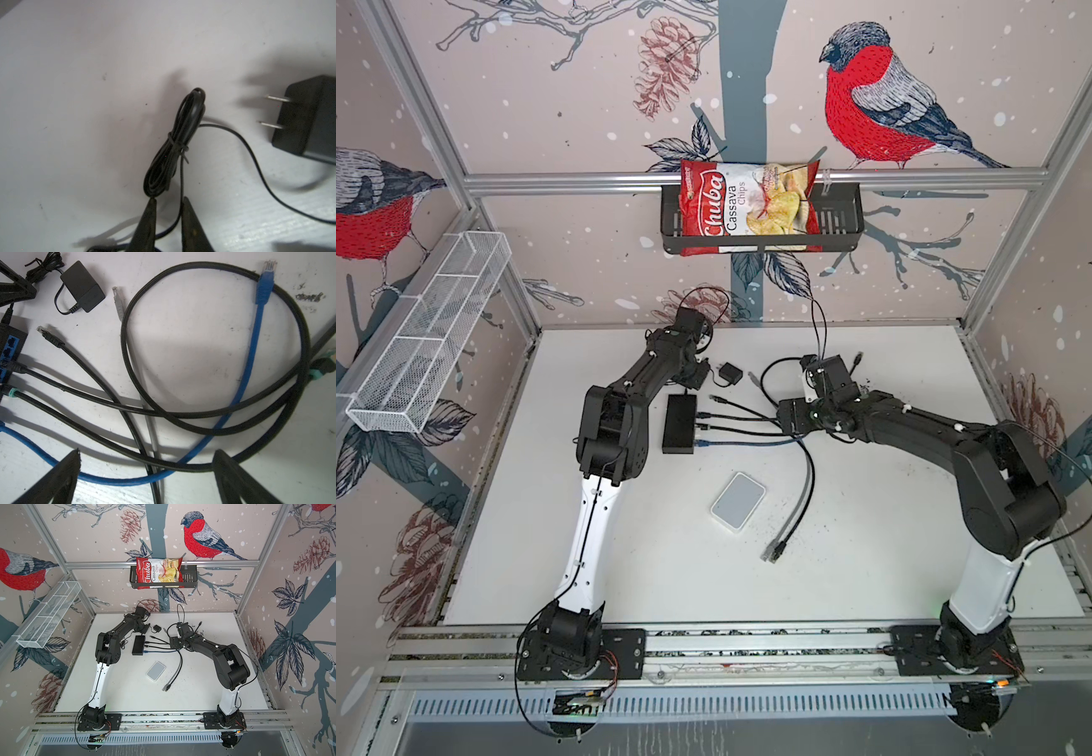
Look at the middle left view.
Query: sideways move needed to align with the plug at [43, 330]? No need to be exact.
Result: Left: 6 in.
Query: Estimate the distance between the camera and the plug at [43, 330]. No need to be exact.
Result: 8 in.
Query: In the wrist cam view, is the plug at [43, 330] up or down from where the gripper points, and by how much? No need to be exact.
Result: Up: 2 in.
